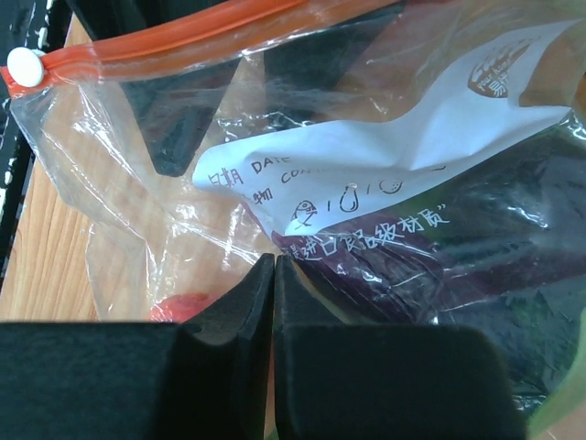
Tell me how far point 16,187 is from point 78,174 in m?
0.04

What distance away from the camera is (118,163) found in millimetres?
194

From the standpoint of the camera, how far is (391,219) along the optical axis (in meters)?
0.13

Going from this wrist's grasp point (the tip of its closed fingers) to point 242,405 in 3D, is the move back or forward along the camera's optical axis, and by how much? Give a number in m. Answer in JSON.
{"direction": "back", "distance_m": 0.088}

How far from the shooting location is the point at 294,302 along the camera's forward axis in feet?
0.31

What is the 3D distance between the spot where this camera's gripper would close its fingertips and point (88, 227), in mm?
121

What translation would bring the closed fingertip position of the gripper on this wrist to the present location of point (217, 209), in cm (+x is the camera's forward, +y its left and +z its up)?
(3.5, 3.1, 2.4)

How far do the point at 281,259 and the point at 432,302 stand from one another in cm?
6.0

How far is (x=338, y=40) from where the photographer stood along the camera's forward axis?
15.2 cm

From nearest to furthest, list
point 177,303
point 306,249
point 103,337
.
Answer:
point 103,337
point 306,249
point 177,303

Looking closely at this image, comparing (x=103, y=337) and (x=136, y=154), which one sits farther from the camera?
(x=136, y=154)

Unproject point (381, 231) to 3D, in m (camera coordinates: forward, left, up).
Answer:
(0.134, -0.034, -0.005)

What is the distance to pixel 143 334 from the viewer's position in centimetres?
3.3

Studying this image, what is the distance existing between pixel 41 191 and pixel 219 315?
17.7cm

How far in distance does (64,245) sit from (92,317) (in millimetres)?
45

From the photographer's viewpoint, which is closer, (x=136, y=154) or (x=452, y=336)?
(x=452, y=336)

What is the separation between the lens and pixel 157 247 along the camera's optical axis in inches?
7.68

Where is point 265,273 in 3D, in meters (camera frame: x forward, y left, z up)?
(0.119, 0.008, -0.019)

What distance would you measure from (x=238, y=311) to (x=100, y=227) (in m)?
0.15

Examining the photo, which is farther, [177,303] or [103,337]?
[177,303]

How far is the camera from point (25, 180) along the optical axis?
204 mm

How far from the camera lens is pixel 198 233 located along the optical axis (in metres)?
0.19

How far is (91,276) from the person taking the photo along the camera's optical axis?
0.20 m

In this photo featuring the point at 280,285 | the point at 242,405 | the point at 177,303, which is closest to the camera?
the point at 242,405

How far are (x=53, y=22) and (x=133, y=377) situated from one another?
0.24 metres

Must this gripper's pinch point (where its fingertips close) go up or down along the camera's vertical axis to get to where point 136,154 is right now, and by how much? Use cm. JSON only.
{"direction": "up", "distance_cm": 5.3}

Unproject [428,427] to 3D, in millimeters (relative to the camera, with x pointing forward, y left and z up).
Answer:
(28, -11, -17)
